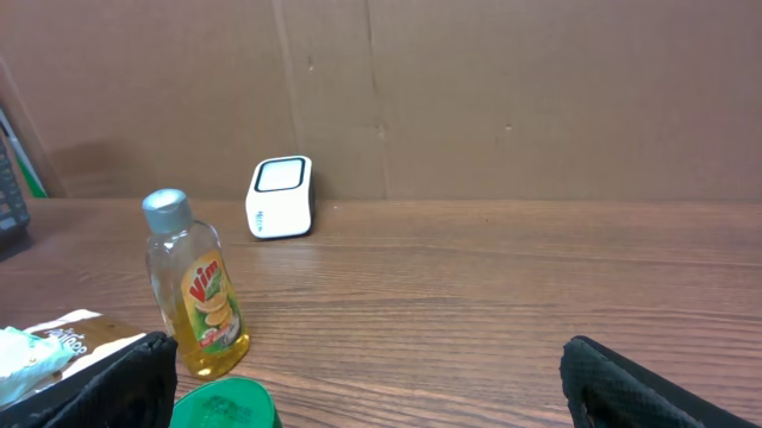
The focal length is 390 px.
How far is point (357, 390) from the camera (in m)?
0.310
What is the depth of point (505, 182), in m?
0.595
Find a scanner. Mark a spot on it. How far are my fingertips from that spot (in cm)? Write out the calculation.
Where the fingertips would meet: at (376, 353), depth ~ 9.5 cm
Scanner: at (282, 195), depth ~ 54.6 cm
Ahead = object depth - fingertip depth = 54.6 - 9.5 = 45.1 cm
Right of the fingertips ~ -13.4 cm
Down from the fingertips ~ -5.8 cm
Total distance = sqrt(ahead**2 + right**2 + down**2) = sqrt(45.1**2 + (-13.4)**2 + (-5.8)**2) = 47.4 cm
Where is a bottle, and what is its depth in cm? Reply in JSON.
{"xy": [195, 285], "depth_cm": 30.2}
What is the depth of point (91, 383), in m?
0.068
